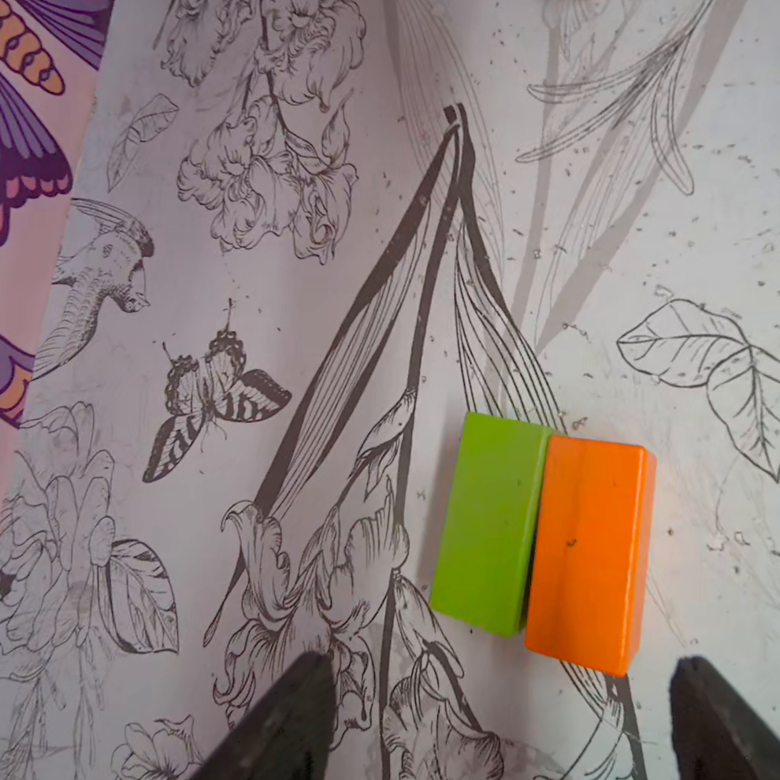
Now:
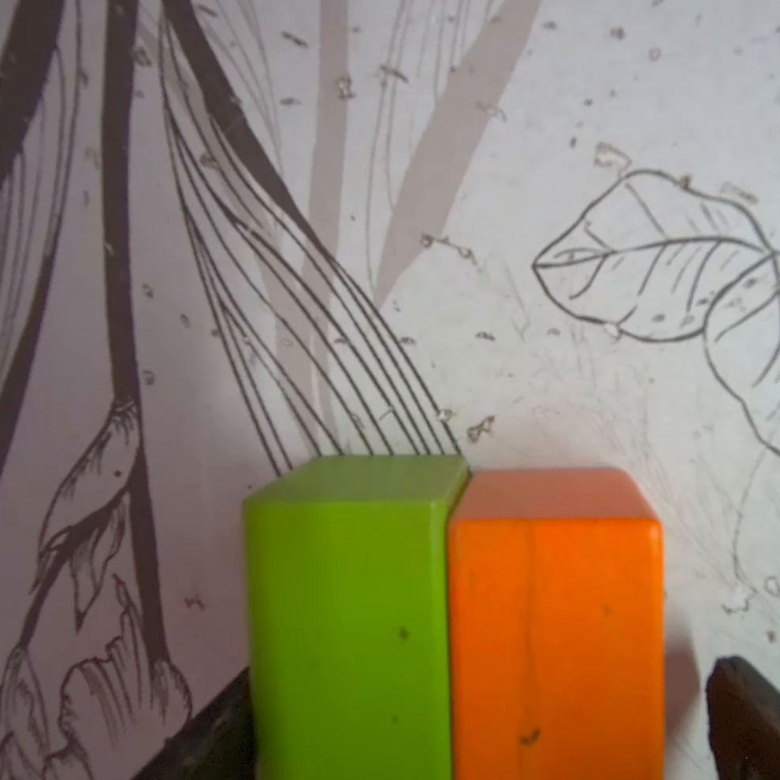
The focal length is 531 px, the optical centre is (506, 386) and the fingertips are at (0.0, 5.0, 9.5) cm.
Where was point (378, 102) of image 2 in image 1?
[551, 261]
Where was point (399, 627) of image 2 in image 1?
[517, 480]
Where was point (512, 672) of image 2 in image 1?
[566, 511]
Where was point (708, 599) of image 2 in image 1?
[698, 540]
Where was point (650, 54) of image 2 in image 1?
[688, 244]
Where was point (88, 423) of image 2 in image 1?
[392, 398]
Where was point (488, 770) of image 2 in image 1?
[549, 555]
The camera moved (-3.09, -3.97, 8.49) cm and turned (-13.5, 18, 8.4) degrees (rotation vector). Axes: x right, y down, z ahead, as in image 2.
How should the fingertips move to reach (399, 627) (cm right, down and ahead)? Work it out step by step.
Same point in image 1: (517, 480)
Lens distortion: small
Without the rotation = (517, 480) rotated by (13.5, -18, -8.4) degrees = (351, 364)
Parallax in y = 364 - 627 = -263 px
Pixels from centre = 364 - 386 = -22 px
Depth = (focal length × move down - pixels from centre × move ahead) / parallax = (531 × (-3.97) - (-22) × 8.49) / (-263) = (-2108.07 - (-186.78)) / (-263) = -1921.29 / (-263) = 7.3 cm
Right of the camera ≈ -1.5 cm
Down from the camera ≈ 3.1 cm
From the fingertips = (right, down, depth) - fingertips = (-1.5, 3.1, 7.3) - (0.0, 5.0, 9.5) = (-1.5, -1.9, -2.2) cm
Would closing now pinch that exact spot? no
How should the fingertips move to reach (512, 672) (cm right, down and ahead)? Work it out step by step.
Same point in image 1: (566, 511)
Lens distortion: small
Without the rotation = (566, 511) rotated by (13.5, -18, -8.4) degrees = (406, 386)
Parallax in y = 386 - 672 = -286 px
Pixels from centre = 386 - 386 = 0 px
Depth = (focal length × move down - pixels from centre × move ahead) / parallax = (531 × (-3.97) - 0 × 8.49) / (-286) = (-2108.07 - 0) / (-286) = -2108.07 / (-286) = 7.4 cm
Right of the camera ≈ 0.1 cm
Down from the camera ≈ 3.7 cm
From the fingertips = (right, down, depth) - fingertips = (0.1, 3.7, 7.4) - (0.0, 5.0, 9.5) = (0.1, -1.3, -2.1) cm
Would closing now pinch that exact spot? no
